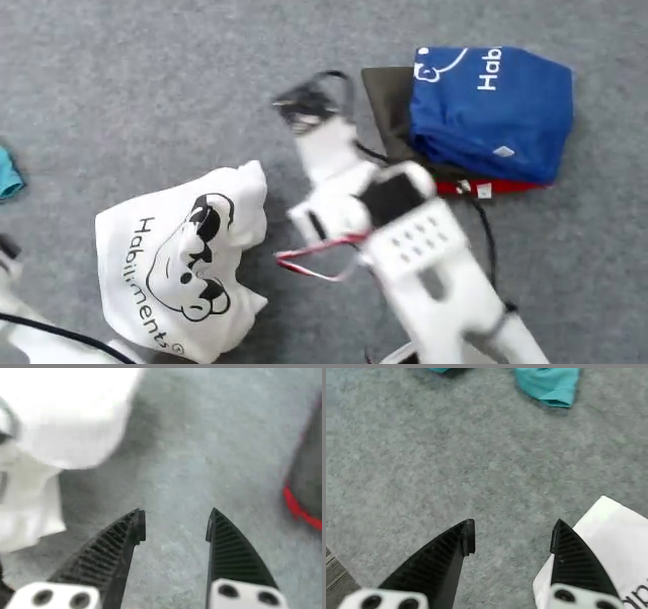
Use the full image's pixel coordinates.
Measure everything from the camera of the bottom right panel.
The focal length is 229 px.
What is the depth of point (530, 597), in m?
0.224
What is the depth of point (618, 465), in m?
0.226
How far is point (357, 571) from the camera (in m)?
0.237
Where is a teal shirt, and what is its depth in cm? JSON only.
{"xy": [550, 385], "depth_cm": 22.0}
